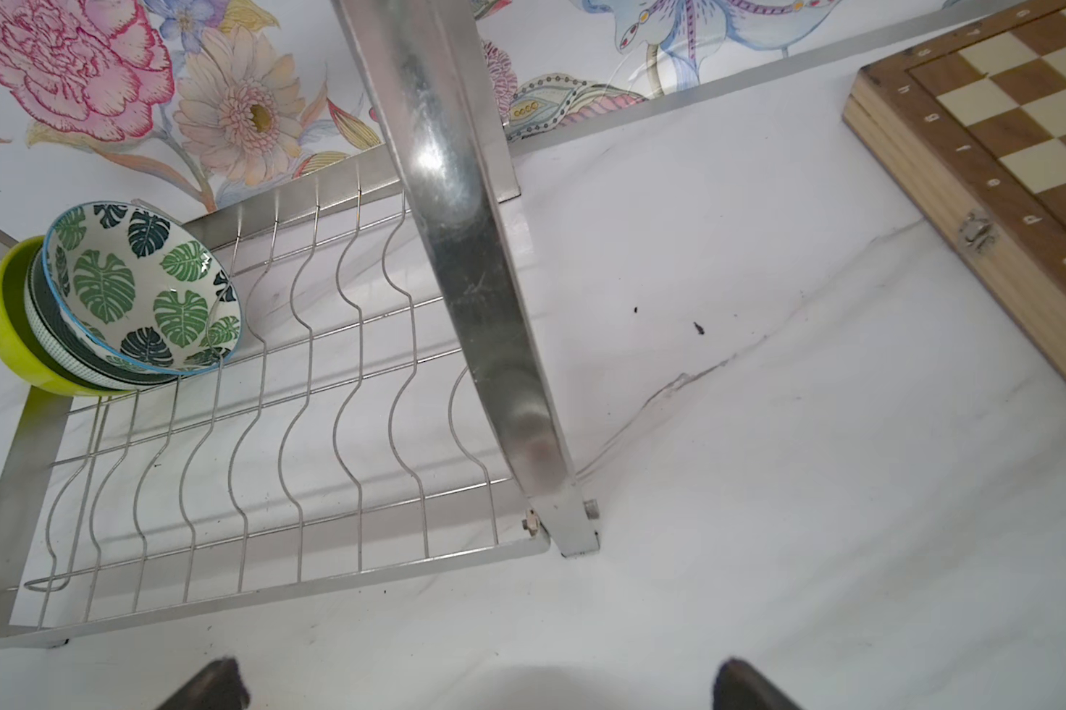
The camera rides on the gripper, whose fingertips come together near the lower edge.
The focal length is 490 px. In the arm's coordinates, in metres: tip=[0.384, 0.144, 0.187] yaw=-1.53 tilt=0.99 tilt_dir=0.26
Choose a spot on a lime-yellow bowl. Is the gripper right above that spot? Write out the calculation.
Lime-yellow bowl: at (13, 341)
Spot straight below the gripper: (574, 685)
Gap right in the picture ≈ -0.319 m
Gap up in the picture ≈ 0.185 m
Picture right, in the arm's axes = (cos(yaw), sin(yaw)) = (cos(-1.53), sin(-1.53)) = (0.041, -0.999)
Picture up, in the arm's axes = (-sin(yaw), cos(yaw)) = (0.999, 0.041)
Move = gap right * picture right + gap up * picture up = -0.319 * (0.041, -0.999) + 0.185 * (0.999, 0.041) = (0.172, 0.326) m
Target = tip + move = (0.384, 0.144) + (0.172, 0.326) = (0.556, 0.470) m
Distance to move = sqrt(0.172^2 + 0.326^2) = 0.369 m
Lined up (within 0.02 m)? 0.369 >= 0.02, so no
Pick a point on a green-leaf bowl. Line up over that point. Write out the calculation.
Green-leaf bowl: at (138, 284)
Spot straight below the gripper: (574, 685)
Gap right in the picture ≈ -0.291 m
Gap up in the picture ≈ 0.256 m
Picture right, in the arm's axes = (cos(yaw), sin(yaw)) = (cos(-1.53), sin(-1.53)) = (0.041, -0.999)
Picture up, in the arm's axes = (-sin(yaw), cos(yaw)) = (0.999, 0.041)
Move = gap right * picture right + gap up * picture up = -0.291 * (0.041, -0.999) + 0.256 * (0.999, 0.041) = (0.244, 0.301) m
Target = tip + move = (0.384, 0.144) + (0.244, 0.301) = (0.628, 0.445) m
Distance to move = sqrt(0.244^2 + 0.301^2) = 0.387 m
Lined up before moving (within 0.02 m)? 0.387 >= 0.02, so no
